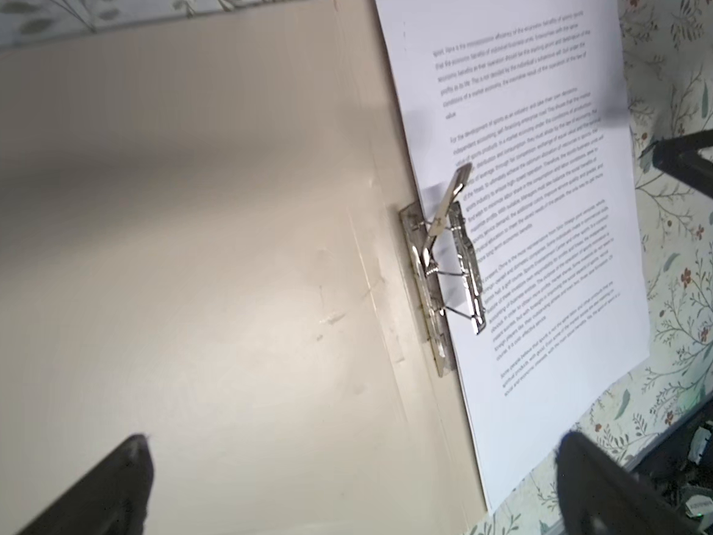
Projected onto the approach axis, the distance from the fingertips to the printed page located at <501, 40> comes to 0.208 meters.
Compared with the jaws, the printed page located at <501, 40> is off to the right.
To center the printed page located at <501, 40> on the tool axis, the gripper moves 0.094 meters right and 0.068 meters up.
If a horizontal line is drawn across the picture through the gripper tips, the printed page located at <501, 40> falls above it.
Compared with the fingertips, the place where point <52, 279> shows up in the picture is higher.
